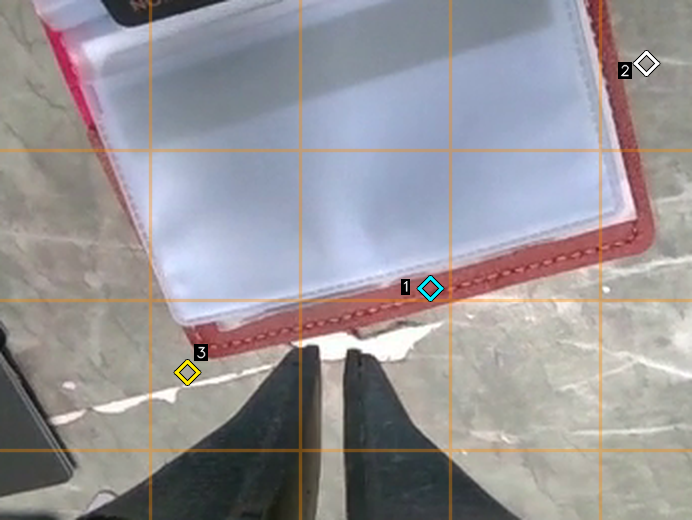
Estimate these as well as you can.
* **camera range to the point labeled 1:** 7.3 inches.
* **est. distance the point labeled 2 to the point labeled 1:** 2.5 inches.
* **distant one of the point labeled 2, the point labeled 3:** The point labeled 3.
